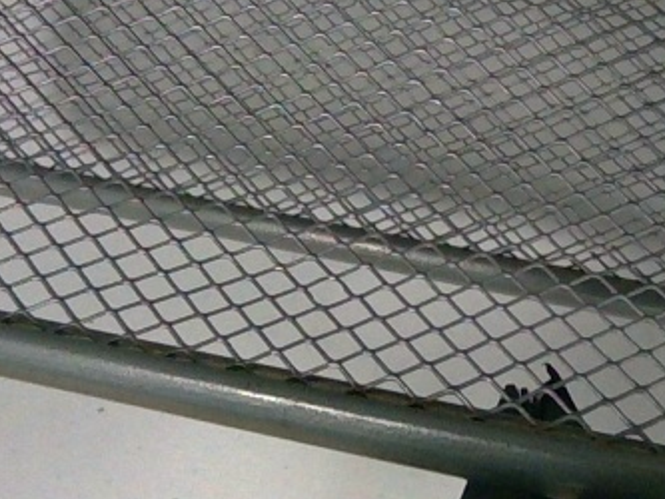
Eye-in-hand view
pixel (398, 398) distance from viewpoint (m):
0.080
pixel (412, 436) depth (m):
0.077
closer: pixel (94, 452) or pixel (178, 396):
pixel (178, 396)
distance from camera to pixel (52, 378) (m):
0.082
pixel (198, 394) camera distance (m):
0.079
pixel (492, 434) depth (from camera) (m):
0.077
